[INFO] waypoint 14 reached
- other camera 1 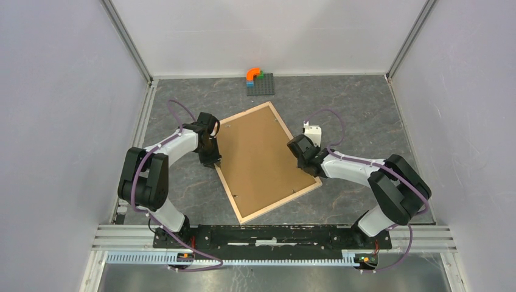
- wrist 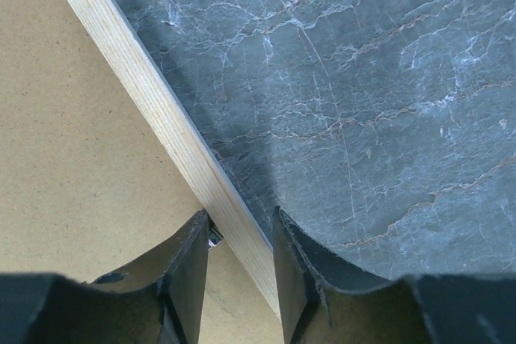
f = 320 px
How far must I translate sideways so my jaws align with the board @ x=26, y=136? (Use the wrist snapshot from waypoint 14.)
10.2 cm to the left.
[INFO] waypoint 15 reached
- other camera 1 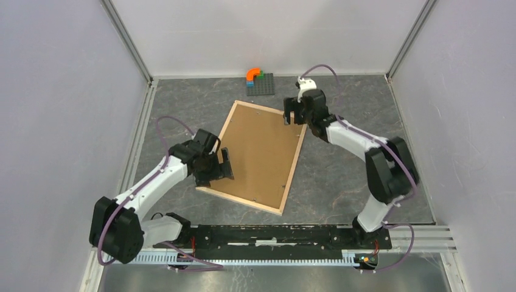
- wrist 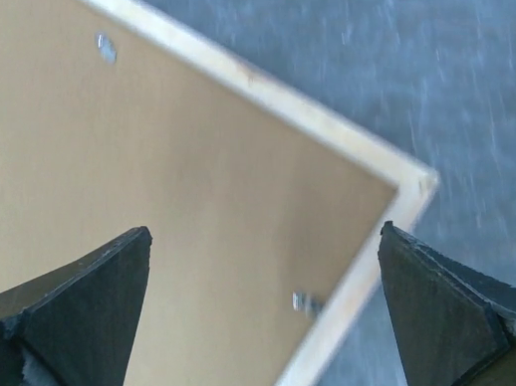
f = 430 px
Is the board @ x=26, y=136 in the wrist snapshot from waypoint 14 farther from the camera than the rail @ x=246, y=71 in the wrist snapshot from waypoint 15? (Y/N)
N.
